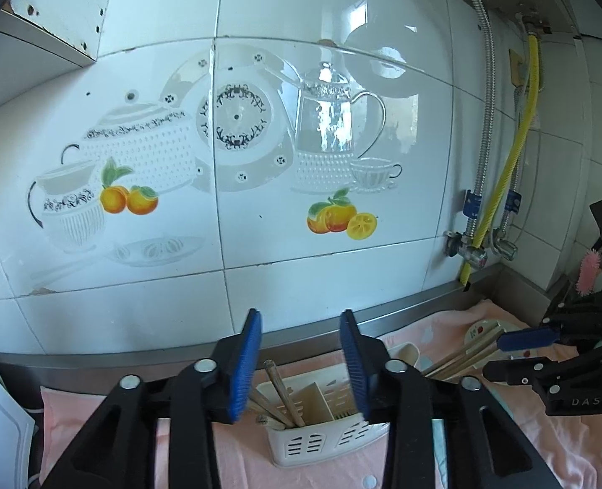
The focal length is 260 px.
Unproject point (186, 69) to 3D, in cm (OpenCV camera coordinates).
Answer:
(-10.6, -16.4, 18.4)

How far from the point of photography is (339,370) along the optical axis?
10.34 inches

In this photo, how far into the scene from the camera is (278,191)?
26.8 cm

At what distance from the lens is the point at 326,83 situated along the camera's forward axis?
0.235 meters

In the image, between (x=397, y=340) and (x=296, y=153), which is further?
(x=397, y=340)

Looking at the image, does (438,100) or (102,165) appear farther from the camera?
(438,100)

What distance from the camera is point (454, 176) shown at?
351mm

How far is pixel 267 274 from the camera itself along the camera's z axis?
0.999 ft

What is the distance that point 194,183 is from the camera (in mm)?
233

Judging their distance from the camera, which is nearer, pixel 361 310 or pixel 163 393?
pixel 163 393

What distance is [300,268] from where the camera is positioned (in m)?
0.317

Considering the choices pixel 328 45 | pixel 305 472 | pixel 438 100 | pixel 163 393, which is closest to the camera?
pixel 163 393

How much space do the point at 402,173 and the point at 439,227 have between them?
0.135m

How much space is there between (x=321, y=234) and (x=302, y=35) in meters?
0.232

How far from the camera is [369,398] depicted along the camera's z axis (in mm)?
72

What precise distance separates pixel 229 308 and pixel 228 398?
0.245 meters

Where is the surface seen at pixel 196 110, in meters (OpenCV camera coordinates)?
(-0.098, -0.126, 0.205)

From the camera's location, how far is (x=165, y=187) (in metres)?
0.224

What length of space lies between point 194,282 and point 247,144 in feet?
0.527

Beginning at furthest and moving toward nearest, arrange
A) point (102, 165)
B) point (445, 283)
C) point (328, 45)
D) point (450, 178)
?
point (445, 283), point (450, 178), point (328, 45), point (102, 165)

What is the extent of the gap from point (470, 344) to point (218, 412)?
0.270 meters

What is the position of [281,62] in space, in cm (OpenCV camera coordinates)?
(-1.9, -18.1, 21.1)

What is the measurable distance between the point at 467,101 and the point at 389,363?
1.383 feet
